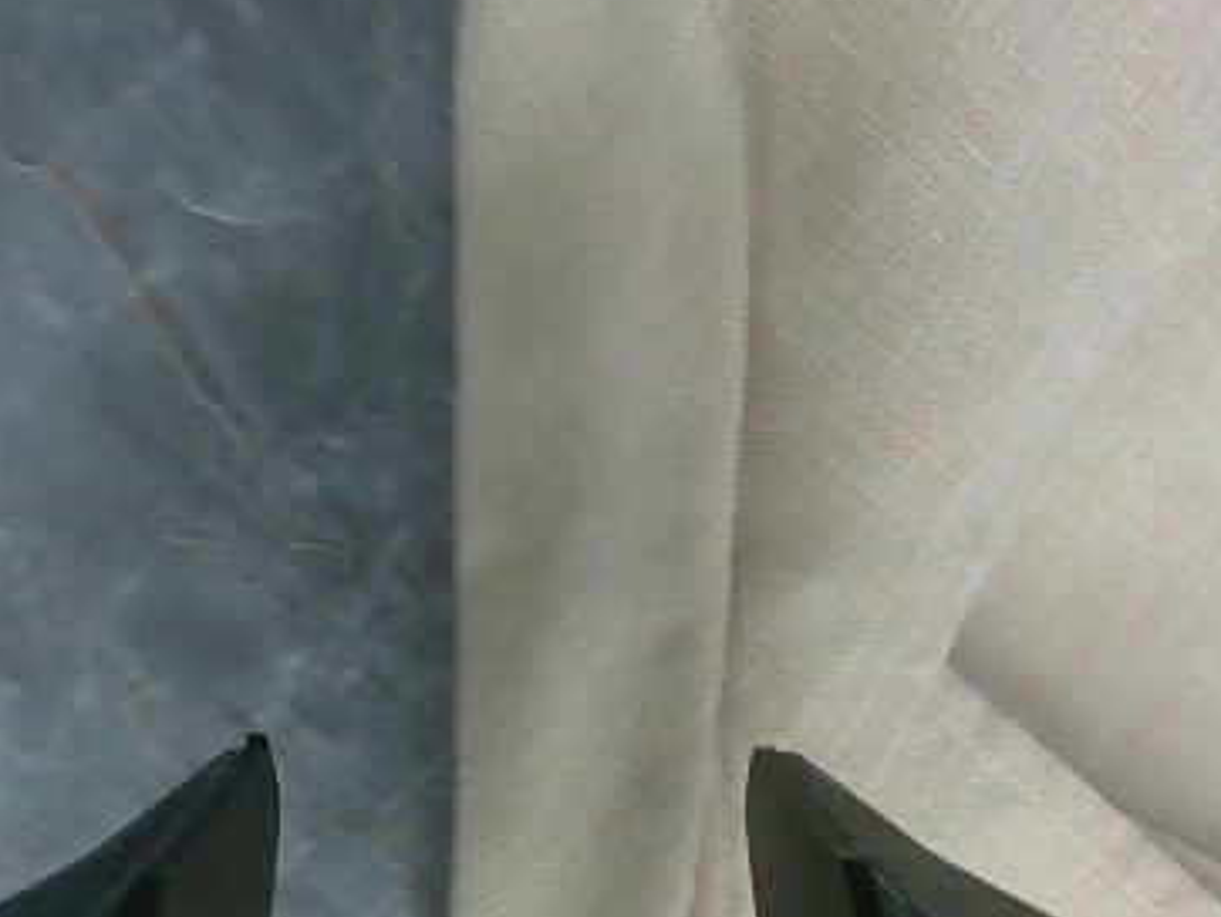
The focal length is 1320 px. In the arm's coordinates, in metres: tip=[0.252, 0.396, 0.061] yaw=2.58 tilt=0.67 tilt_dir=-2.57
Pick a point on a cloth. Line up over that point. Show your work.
Cloth: pixel (1040, 254)
Spot straight below the gripper: (408, 658)
Error right in the picture ≈ 0.091 m
Error up in the picture ≈ 0.058 m
Picture right, in the arm's axes = (cos(yaw), sin(yaw)) = (cos(2.58), sin(2.58)) = (-0.846, 0.533)
Picture up, in the arm's axes = (-sin(yaw), cos(yaw)) = (-0.533, -0.846)
Move = error right * picture right + error up * picture up = 0.091 * (-0.846, 0.533) + 0.058 * (-0.533, -0.846) = (-0.108, -0.001) m
Goal = tip + move = (0.252, 0.396) + (-0.108, -0.001) = (0.144, 0.395) m
Length of the move = sqrt((-0.108)^2 + (-0.001)^2) = 0.108 m
Lined up already (within 0.02 m)? 0.108 >= 0.02, so no
